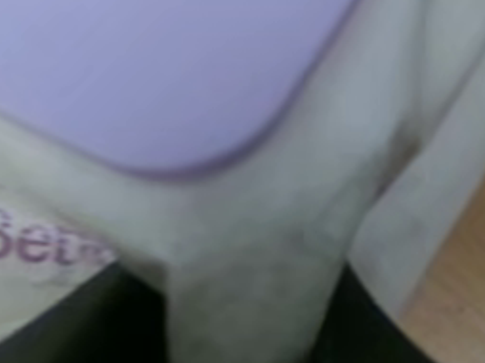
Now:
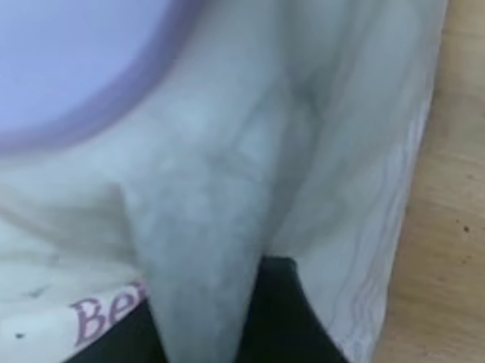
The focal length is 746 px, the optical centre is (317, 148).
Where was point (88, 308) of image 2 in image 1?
moved
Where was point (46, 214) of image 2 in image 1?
moved
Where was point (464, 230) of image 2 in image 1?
out of view
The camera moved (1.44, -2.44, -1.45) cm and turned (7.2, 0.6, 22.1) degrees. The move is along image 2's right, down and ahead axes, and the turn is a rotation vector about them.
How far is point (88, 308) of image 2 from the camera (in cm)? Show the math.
In image 1: it moved, so can't triangulate
Estimated depth ~ 11.1 cm
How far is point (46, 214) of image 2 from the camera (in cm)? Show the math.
In image 1: it moved, so can't triangulate
Estimated depth ~ 10.0 cm
